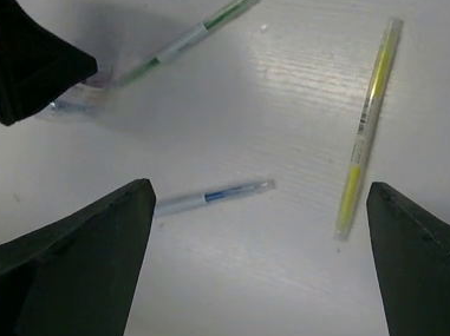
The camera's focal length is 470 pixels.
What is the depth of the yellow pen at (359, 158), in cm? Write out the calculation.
True size ≈ 15.3 cm
Endpoints: (340, 239), (394, 18)
Apparent size = √((394 − 340)² + (239 − 18)²) = 228 px
Depth = focal length × true size ÷ apparent size = 470 × 15.3 ÷ 228 = 31.5 cm
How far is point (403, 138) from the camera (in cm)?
30.3
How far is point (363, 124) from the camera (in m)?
0.31
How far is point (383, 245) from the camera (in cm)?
12.9
